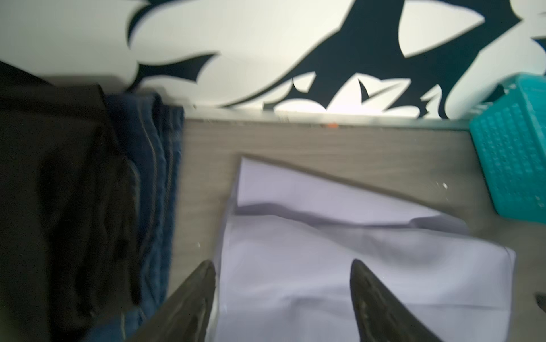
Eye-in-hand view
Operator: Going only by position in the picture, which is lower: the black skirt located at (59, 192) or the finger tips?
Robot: the finger tips
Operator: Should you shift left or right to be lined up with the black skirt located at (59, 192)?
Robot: left
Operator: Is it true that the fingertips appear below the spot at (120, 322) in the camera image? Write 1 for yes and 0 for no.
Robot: 0
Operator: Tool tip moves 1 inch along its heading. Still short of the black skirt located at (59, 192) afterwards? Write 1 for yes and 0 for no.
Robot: 1
